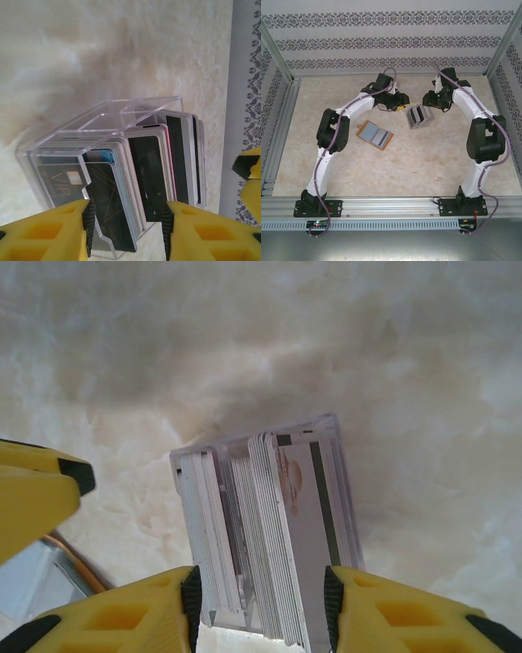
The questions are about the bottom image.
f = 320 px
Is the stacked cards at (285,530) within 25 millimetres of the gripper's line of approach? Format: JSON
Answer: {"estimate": true}
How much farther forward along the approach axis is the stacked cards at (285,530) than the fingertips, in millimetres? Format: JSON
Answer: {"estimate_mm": 31}
